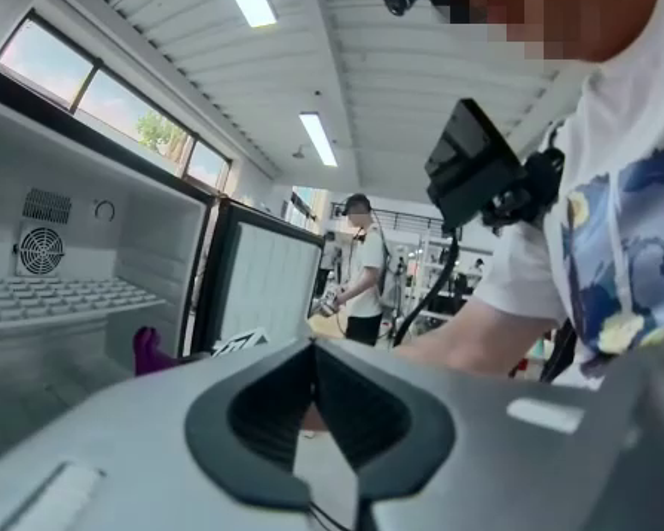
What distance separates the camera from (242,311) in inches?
17.47

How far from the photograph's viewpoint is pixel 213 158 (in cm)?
290.0

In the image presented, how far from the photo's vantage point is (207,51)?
1259mm

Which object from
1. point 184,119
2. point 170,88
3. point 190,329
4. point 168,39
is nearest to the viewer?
point 190,329

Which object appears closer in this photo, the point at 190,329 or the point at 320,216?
the point at 190,329

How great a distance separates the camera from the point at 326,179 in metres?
3.769

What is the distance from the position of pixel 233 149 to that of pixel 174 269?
11.222ft

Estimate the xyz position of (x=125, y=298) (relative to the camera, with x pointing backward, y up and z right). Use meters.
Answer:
(-0.277, -0.065, -0.328)

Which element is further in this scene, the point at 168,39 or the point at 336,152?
the point at 336,152

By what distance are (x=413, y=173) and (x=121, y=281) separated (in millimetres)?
3617

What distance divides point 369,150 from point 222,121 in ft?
6.755

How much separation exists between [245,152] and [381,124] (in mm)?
2121

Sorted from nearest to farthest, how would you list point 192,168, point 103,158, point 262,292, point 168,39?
point 103,158 < point 262,292 < point 168,39 < point 192,168

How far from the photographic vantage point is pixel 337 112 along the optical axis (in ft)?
6.321

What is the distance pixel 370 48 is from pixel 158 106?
2.382m

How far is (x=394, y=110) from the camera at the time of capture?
1.927 m

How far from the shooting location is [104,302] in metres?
0.232

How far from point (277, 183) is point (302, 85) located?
91.95 inches

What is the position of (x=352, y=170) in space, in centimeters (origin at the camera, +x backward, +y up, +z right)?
(-337.3, 151.1, 35.6)

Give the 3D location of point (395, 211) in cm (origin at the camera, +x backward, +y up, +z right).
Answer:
(-385.1, 92.7, 114.5)

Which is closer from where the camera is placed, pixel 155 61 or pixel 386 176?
pixel 155 61

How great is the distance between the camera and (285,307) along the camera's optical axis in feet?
1.914

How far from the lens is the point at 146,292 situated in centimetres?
33.3
